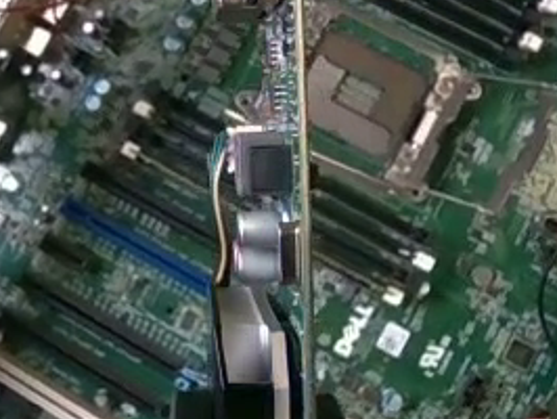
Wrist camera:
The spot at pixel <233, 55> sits 40.4 centimeters from the camera.
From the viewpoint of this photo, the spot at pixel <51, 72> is 40.4 centimeters away.
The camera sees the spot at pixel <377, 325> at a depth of 40.1 centimeters.
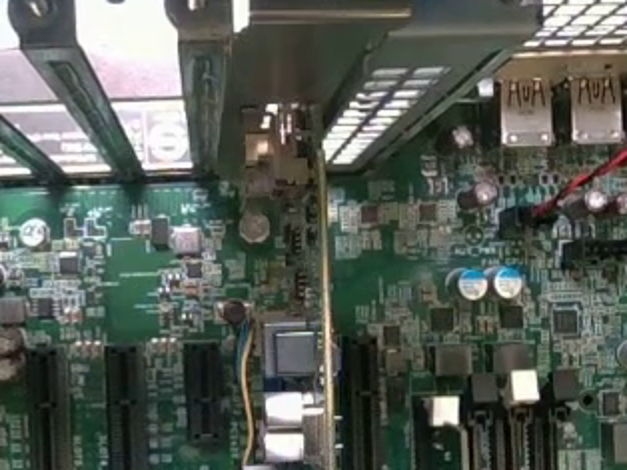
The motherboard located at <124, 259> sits 20.6 centimeters from the camera.
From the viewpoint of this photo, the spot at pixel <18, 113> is 14.1 centimeters away.
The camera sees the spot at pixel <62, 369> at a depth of 20.1 centimeters.
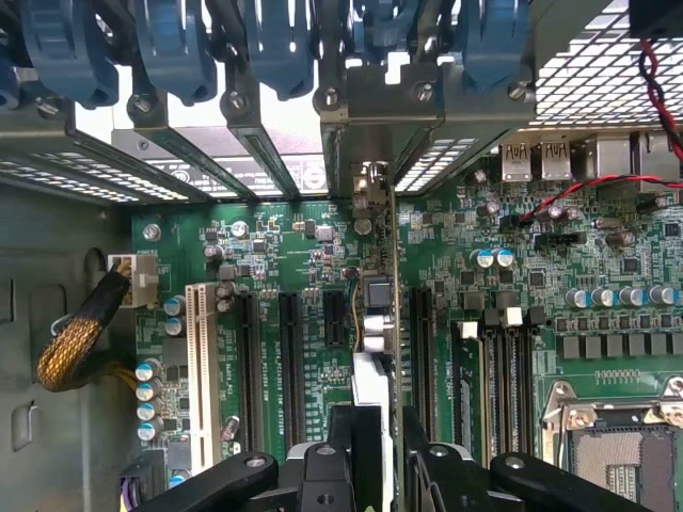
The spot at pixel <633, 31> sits 7.5 centimeters from the camera.
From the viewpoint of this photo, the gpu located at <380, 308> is 14.3 centimeters away.
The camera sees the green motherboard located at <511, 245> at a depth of 20.1 centimeters.
